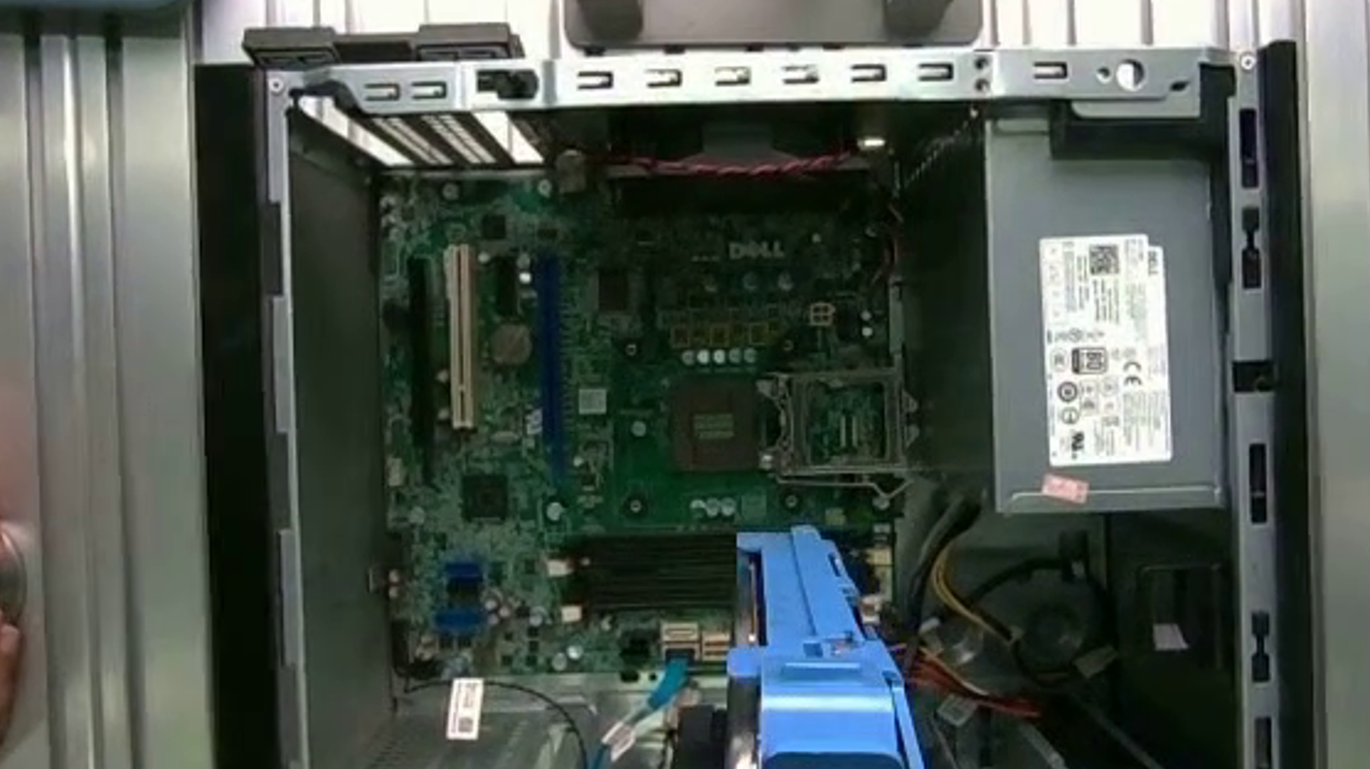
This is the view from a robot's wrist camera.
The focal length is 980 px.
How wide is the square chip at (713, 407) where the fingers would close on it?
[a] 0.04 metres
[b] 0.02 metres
[a] 0.04 metres

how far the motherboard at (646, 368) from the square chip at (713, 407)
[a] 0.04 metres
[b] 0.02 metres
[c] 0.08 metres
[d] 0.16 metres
[a] 0.04 metres

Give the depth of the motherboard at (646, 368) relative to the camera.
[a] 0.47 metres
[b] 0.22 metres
[a] 0.47 metres

